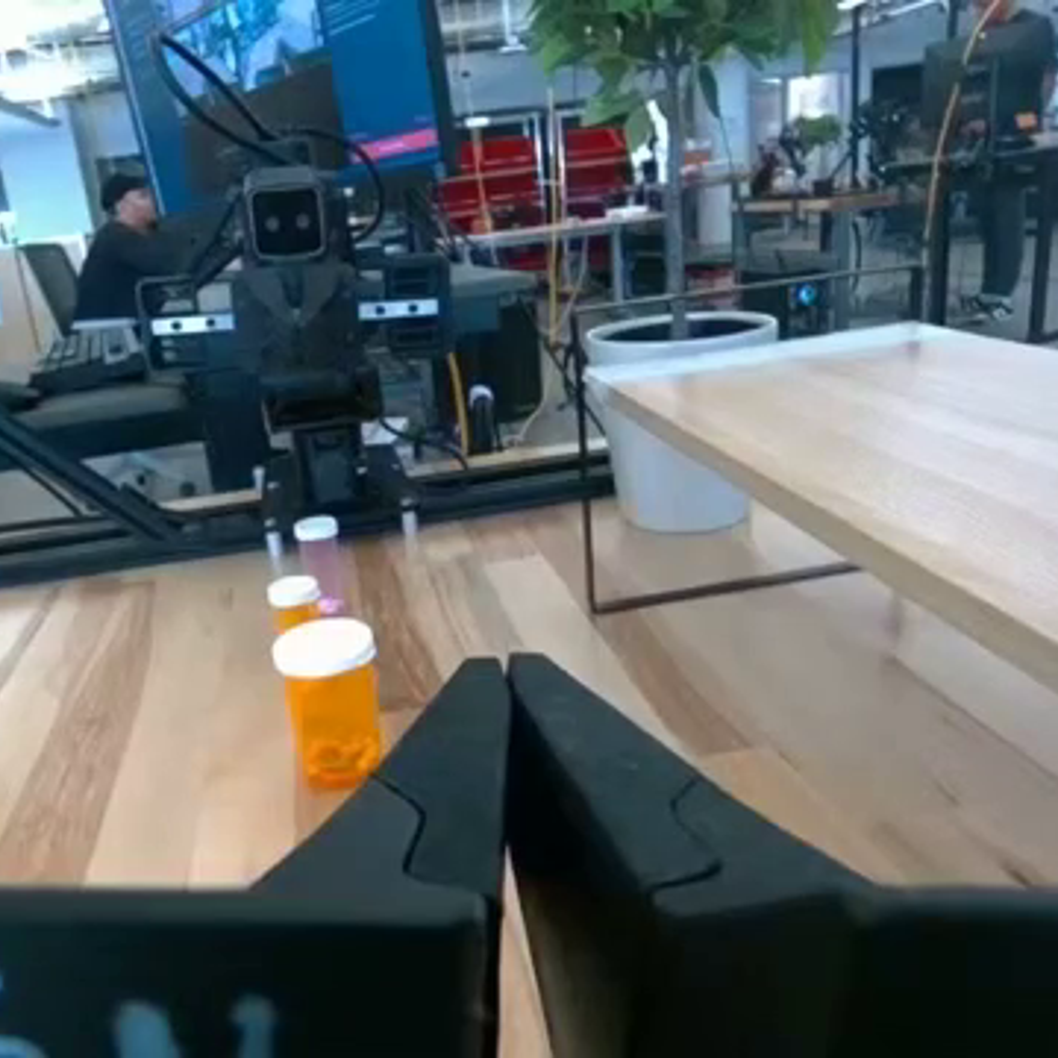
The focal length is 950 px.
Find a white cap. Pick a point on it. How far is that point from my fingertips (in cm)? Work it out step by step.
Where the fingertips would meet: at (505, 693), depth ≈ 10.9 cm
White cap: at (327, 648), depth ≈ 42.4 cm
Forward = object depth - fingertip depth = 42.4 - 10.9 = 31.5 cm
Right of the fingertips ≈ -4.9 cm
Down from the fingertips ≈ 3.3 cm
Straight-line distance = sqrt(forward^2 + right^2 + down^2) = sqrt(31.5^2 + (-4.9)^2 + 3.3^2) = 32.0 cm
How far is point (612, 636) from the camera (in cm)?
54.4
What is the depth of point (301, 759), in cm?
46.1
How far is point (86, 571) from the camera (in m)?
0.752
